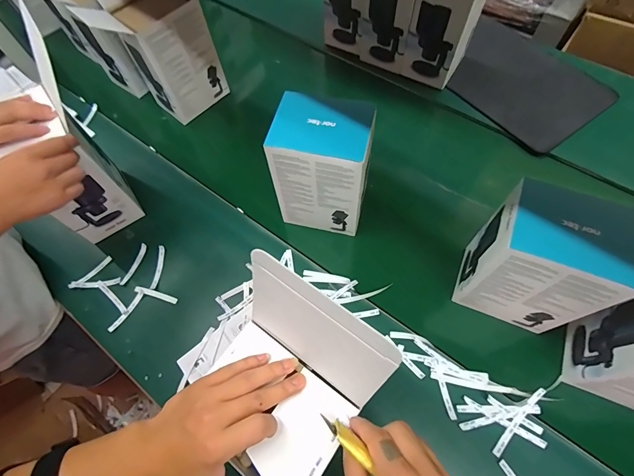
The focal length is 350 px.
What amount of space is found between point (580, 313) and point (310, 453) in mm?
417

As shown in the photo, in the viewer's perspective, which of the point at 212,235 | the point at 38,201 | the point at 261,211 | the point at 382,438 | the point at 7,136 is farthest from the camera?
the point at 261,211

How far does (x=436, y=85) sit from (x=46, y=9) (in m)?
1.109

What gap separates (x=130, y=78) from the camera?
86.4cm

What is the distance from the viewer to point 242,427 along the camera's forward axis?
0.967ft

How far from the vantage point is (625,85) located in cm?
79.4

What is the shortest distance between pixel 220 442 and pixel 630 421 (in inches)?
28.88

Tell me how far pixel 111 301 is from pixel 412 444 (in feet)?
1.955

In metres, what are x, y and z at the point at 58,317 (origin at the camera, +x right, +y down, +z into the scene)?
(-0.498, 0.153, 0.664)

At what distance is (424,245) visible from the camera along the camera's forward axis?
2.506ft

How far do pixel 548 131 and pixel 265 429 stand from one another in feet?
2.698

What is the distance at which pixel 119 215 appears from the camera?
0.687 metres

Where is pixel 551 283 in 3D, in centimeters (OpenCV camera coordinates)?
(29.9, 5.8, 43.9)

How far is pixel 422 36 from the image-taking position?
0.766 m

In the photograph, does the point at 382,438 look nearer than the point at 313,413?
Yes

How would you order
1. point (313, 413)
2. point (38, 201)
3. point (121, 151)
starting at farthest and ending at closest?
point (121, 151) > point (38, 201) > point (313, 413)

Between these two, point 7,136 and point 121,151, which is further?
point 121,151

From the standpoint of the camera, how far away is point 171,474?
0.971 ft

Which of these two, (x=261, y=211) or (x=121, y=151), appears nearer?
(x=121, y=151)

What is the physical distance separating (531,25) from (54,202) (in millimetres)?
1444

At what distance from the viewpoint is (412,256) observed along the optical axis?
77.5cm

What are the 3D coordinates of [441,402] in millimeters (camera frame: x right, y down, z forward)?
(195, 259, 543)

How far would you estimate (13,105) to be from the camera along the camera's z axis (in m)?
0.527
